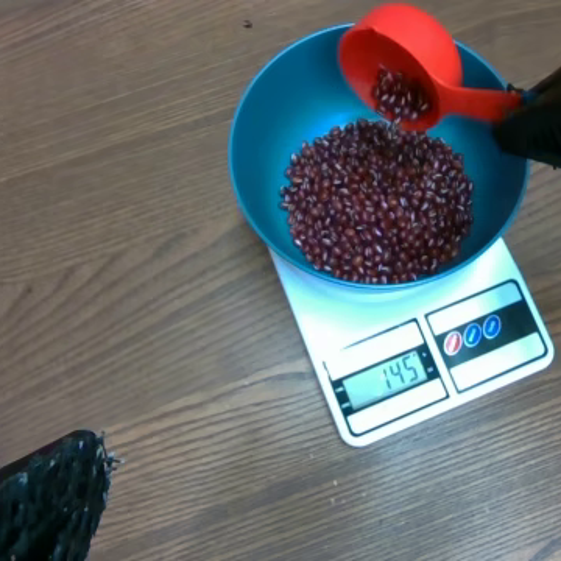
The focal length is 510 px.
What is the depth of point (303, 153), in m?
0.339
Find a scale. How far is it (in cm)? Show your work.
Position in the image: (419, 348)
Edges: (309, 353), (517, 267)
Apparent size = √((517 - 309)² + (353 - 267)²) = 225 px
True size ≈ 15.1 cm
Distance from the camera = focal length × true size / apparent size = 510 × 15.1 / 225 = 34.2 cm
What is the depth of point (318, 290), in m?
0.338
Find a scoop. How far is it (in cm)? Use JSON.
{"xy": [399, 41], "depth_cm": 22.7}
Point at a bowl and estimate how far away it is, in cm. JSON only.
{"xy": [298, 98], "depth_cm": 32.3}
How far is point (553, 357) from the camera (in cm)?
34.9
